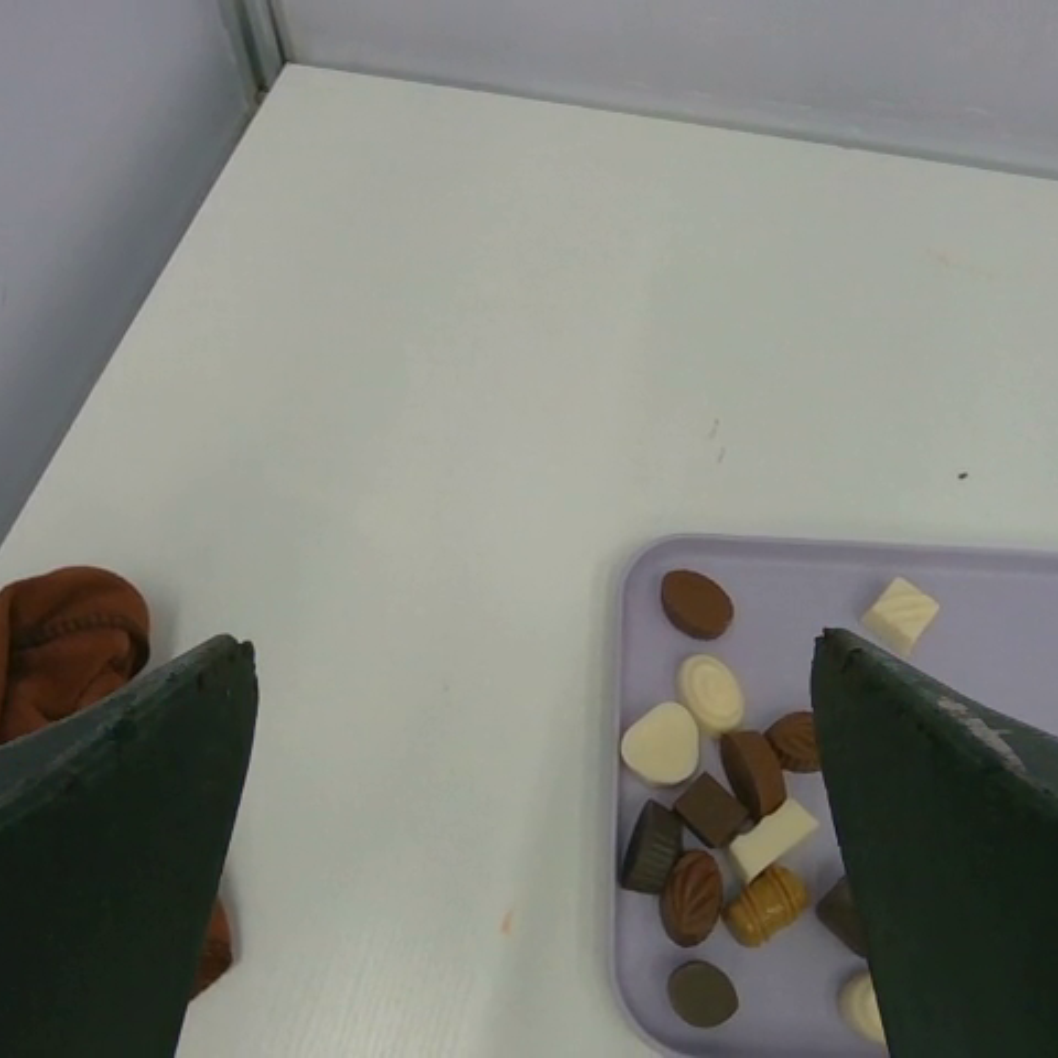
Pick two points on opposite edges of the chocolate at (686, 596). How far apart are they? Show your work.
Actual size ≈ 3.5 cm
Edges: (665, 575), (721, 631)
Apparent size = sqrt((721 - 665)^2 + (631 - 575)^2) = 79 px
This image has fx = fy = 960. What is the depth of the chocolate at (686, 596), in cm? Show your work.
Depth = focal length * actual size / apparent size = 960 * 3.5 / 79 = 42.5 cm
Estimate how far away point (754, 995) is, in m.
0.357
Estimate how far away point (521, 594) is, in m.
0.445
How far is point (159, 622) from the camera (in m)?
0.437
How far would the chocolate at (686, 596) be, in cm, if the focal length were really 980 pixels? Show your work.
Depth = focal length * actual size / apparent size = 980 * 3.5 / 79 = 43.4 cm
